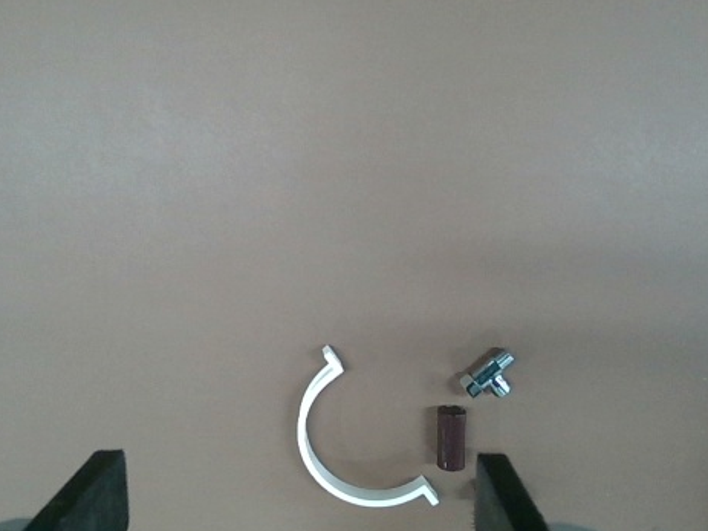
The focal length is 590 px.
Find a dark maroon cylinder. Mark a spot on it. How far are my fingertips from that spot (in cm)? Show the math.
Where the fingertips would meet: pixel (301, 486), depth ~ 16.4 cm
Dark maroon cylinder: pixel (450, 416), depth ~ 60.2 cm
Forward = object depth - fingertip depth = 60.2 - 16.4 = 43.8 cm
Right of the fingertips ~ 12.4 cm
Down from the fingertips ~ 9.5 cm
Straight-line distance = sqrt(forward**2 + right**2 + down**2) = sqrt(43.8**2 + 12.4**2 + 9.5**2) = 46.5 cm
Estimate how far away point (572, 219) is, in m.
0.604
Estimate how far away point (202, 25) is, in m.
0.581
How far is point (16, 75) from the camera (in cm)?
58.6
